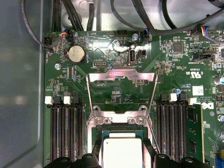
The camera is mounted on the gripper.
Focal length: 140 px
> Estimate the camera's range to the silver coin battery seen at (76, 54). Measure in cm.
It's 16.3 cm away.
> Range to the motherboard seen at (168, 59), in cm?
16.7 cm.
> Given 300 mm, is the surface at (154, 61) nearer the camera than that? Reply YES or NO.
YES.
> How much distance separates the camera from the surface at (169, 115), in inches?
The camera is 6.3 in from the surface at (169, 115).
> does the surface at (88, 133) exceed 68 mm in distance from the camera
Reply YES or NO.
YES.
